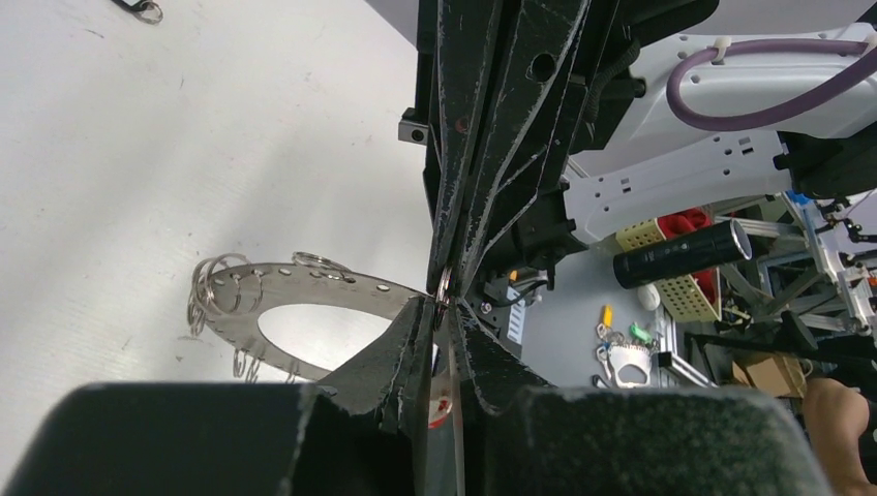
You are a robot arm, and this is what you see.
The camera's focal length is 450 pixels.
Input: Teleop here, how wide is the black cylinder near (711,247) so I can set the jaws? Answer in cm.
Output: 6.3 centimetres
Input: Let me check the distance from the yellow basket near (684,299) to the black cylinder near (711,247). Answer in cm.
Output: 21.4 centimetres
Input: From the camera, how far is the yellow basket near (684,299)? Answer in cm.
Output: 90.2 centimetres
